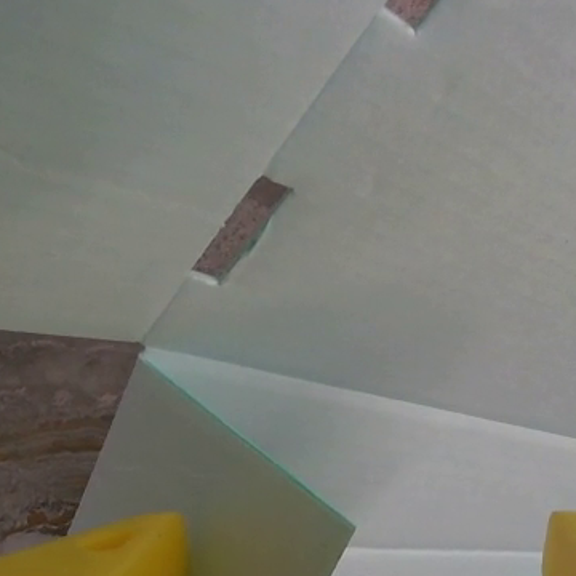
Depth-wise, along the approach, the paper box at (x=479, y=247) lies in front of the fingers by 1.2in.
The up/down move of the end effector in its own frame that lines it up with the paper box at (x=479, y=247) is 1.4in up.
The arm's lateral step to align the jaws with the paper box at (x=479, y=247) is 0.7in to the right.
